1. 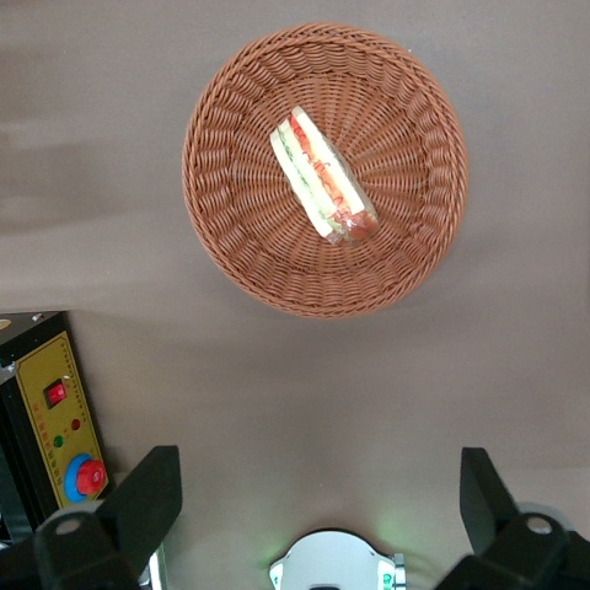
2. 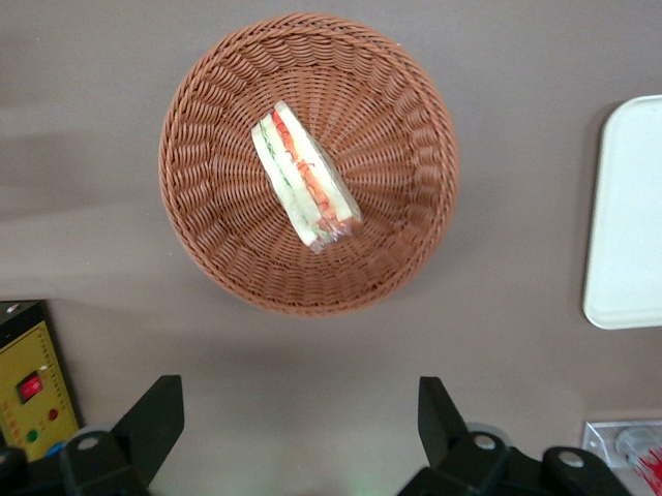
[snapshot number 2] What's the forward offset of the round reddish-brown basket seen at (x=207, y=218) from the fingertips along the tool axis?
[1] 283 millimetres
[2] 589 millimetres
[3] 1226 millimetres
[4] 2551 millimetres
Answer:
1
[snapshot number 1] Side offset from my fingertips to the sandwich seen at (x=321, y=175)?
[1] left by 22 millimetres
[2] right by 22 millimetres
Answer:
1
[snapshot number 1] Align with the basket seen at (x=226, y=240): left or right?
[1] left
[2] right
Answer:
1
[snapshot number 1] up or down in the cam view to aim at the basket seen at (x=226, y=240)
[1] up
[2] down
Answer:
1
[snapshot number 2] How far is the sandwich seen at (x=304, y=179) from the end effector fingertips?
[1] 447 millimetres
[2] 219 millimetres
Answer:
2
